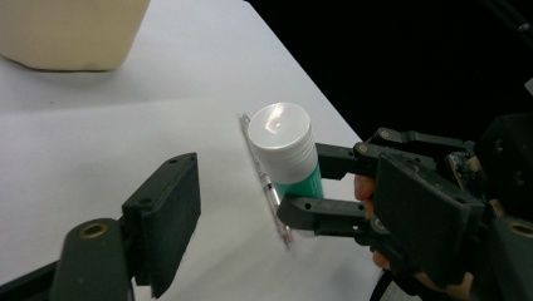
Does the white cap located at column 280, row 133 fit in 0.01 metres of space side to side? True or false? false
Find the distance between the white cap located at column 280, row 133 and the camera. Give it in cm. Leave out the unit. 10.6
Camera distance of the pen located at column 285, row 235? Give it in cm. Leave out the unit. 24.1
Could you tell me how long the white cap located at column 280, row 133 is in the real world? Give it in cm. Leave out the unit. 3.5
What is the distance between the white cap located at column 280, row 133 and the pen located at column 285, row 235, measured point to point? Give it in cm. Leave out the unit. 15.8
